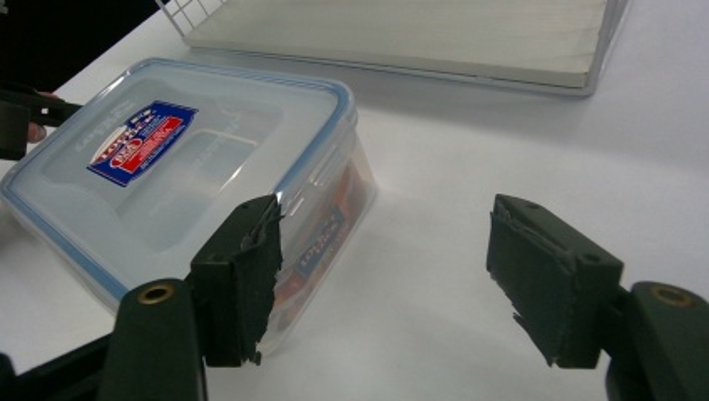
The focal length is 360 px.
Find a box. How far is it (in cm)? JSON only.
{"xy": [196, 137], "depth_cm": 17.5}
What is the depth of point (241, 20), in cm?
37.5
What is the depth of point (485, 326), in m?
0.153
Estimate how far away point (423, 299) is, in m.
0.167
